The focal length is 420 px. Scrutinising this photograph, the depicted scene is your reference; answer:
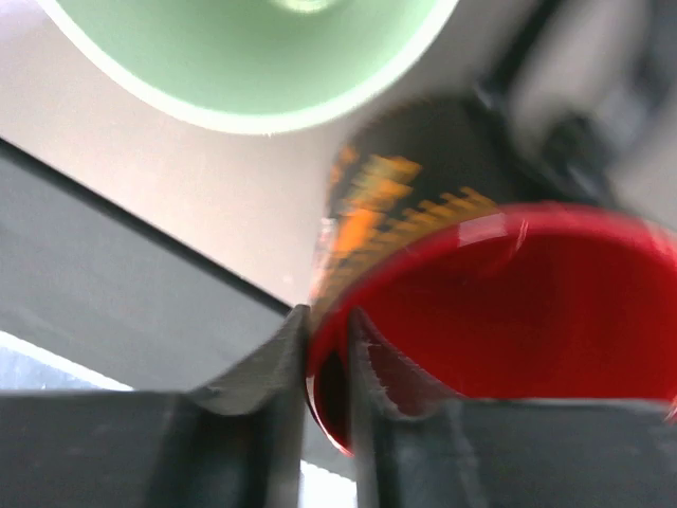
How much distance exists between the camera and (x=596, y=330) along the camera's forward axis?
0.15m

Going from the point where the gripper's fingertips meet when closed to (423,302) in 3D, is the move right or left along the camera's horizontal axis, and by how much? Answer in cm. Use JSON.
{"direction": "right", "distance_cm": 4.3}

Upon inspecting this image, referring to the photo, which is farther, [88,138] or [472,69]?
[88,138]

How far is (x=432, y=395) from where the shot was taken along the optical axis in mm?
75

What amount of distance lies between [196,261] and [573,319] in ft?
0.60

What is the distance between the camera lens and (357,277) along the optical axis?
10.3 cm

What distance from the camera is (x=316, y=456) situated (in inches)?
12.42

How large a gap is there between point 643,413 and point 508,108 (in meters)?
0.17

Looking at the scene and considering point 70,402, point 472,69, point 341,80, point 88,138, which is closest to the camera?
point 70,402

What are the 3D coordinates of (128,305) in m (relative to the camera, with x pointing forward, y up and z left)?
(0.240, -0.028, 0.122)

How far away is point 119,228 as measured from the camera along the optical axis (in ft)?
0.70

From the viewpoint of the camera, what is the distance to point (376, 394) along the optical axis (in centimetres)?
7.4

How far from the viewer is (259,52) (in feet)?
0.37

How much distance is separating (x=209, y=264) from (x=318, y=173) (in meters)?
0.08

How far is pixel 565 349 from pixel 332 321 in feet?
0.33

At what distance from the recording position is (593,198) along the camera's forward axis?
0.628 ft

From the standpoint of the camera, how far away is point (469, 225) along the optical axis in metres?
0.09

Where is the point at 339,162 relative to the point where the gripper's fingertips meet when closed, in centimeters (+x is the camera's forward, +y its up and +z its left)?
(4.2, 6.4, -0.4)

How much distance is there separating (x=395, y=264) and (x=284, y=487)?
52mm

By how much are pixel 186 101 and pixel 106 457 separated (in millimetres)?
68

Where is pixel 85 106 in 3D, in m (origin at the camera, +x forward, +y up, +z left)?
(0.183, 0.067, 0.113)

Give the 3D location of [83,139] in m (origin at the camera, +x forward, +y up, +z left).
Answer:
(0.191, 0.055, 0.119)

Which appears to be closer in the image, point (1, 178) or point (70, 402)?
point (70, 402)

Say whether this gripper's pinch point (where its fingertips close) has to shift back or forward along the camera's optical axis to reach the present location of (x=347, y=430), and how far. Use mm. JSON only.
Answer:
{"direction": "back", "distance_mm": 20}

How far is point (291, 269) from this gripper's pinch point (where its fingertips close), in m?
0.08

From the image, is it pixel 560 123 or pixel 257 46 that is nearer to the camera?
pixel 257 46

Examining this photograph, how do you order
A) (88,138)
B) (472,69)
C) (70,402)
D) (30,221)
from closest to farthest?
(70,402) < (472,69) < (88,138) < (30,221)
